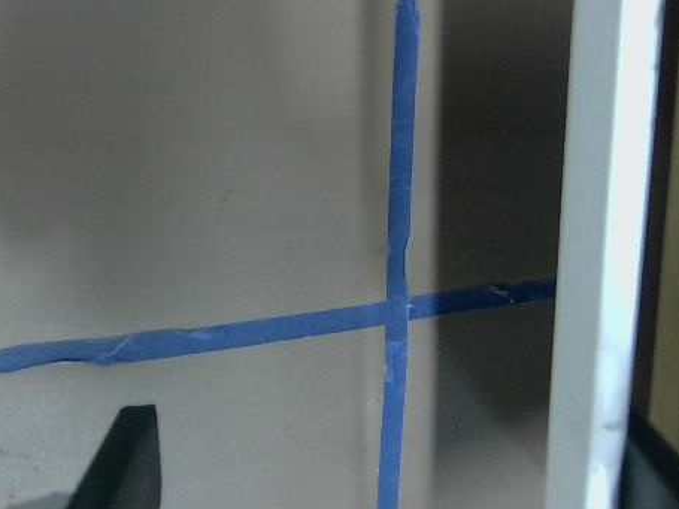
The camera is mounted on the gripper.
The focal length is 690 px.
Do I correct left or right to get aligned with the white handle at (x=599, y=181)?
right
